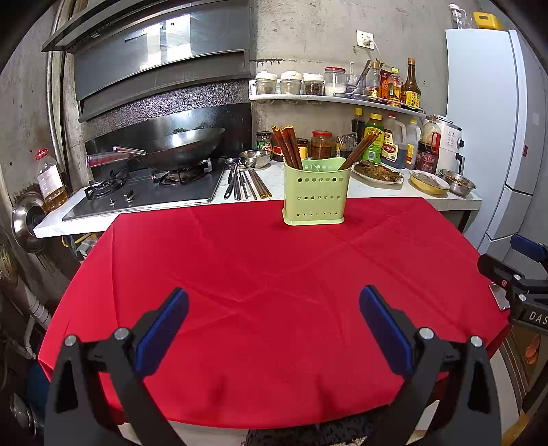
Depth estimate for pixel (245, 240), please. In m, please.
It's roughly 0.43 metres from the lens.
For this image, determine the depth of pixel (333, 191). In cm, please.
It's roughly 43 centimetres from the lens.
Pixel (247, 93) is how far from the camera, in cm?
Pixel (247, 93) sits about 75 centimetres away.
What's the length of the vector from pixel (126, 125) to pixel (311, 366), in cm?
Approximately 114 centimetres.
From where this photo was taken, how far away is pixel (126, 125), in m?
The camera is 0.74 metres from pixel (126, 125).
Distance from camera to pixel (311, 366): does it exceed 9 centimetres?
yep
